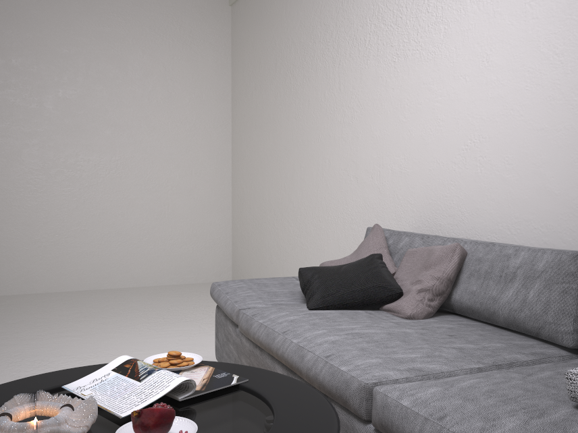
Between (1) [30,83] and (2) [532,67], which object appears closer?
(2) [532,67]

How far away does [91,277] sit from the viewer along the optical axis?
5.87m

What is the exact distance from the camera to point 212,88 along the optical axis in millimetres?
6278

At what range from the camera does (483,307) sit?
2262 mm

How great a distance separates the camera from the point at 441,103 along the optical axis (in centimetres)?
313

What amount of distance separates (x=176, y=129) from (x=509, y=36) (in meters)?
4.08

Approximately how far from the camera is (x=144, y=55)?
236 inches

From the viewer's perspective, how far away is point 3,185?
218 inches

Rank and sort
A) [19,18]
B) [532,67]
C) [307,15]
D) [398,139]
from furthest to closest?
[19,18] → [307,15] → [398,139] → [532,67]

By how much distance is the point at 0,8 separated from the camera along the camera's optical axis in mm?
5476

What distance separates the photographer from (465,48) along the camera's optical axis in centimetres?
294

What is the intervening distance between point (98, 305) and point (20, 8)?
2836 millimetres

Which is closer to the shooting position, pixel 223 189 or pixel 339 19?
pixel 339 19

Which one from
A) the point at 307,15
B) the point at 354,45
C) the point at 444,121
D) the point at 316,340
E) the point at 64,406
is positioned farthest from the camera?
the point at 307,15

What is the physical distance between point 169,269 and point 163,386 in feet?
15.8

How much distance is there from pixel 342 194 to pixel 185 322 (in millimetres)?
1493

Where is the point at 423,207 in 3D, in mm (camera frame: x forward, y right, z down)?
(3280, 743, -50)

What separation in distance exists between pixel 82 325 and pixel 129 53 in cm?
289

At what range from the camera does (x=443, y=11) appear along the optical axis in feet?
10.2

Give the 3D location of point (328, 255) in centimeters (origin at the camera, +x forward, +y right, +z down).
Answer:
(434, 29, 28)

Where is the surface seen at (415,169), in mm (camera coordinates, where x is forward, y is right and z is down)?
(3345, 712, -264)

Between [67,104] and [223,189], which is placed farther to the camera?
[223,189]

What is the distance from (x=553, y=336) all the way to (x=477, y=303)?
1.15 ft
